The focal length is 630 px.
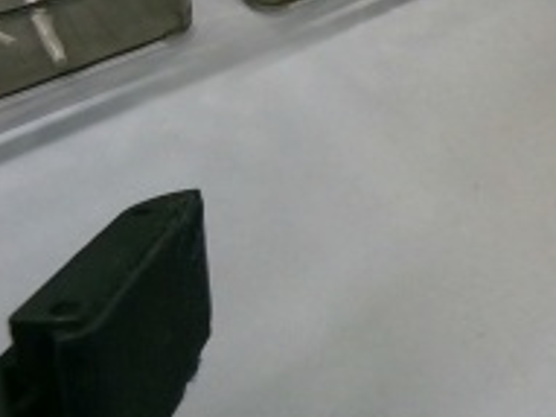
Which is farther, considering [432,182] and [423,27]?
[423,27]

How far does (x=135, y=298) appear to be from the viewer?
0.076m

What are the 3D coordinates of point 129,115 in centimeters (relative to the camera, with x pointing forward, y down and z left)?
(21.7, -3.1, 4.8)

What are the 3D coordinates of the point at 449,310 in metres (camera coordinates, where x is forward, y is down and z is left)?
(0.181, 0.030, -0.050)

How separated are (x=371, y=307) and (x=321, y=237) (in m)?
0.027

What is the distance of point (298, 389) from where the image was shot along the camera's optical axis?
0.546 ft

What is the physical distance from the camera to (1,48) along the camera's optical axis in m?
0.201

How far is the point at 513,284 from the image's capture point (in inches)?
7.34

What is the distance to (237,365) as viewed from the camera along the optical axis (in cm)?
17.0

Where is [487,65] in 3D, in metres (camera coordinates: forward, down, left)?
(0.245, -0.058, -0.085)

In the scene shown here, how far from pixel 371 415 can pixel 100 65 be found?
14.8cm

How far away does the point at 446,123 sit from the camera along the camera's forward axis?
0.225 metres

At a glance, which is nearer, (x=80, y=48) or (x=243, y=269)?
(x=243, y=269)

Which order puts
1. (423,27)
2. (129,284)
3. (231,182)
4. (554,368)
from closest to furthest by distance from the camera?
(129,284) → (554,368) → (231,182) → (423,27)

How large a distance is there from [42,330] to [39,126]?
0.514ft

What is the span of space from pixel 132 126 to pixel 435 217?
0.102m

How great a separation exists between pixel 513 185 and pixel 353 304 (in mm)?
75

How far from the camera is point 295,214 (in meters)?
0.198

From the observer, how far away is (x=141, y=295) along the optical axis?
0.078 meters

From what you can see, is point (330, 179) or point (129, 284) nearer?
point (129, 284)

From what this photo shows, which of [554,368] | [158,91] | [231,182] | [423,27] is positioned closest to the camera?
[554,368]

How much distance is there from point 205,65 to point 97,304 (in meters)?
0.174

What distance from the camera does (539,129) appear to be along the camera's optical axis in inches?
8.89
